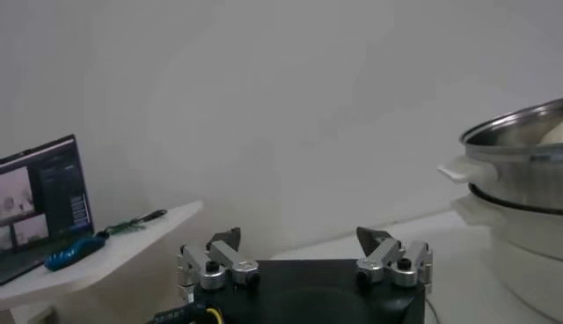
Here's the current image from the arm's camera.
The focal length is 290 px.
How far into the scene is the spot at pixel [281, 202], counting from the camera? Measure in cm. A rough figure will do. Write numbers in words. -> Eighty centimetres
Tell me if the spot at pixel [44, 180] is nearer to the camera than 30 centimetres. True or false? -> False
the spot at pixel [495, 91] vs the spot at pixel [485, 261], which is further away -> The spot at pixel [495, 91]
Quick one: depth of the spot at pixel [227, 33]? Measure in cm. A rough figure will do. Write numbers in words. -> Seventy-four centimetres
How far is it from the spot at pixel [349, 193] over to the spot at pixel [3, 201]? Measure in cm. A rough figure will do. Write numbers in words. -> Ninety-one centimetres
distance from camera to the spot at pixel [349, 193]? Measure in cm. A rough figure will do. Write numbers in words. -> Seventy-seven centimetres
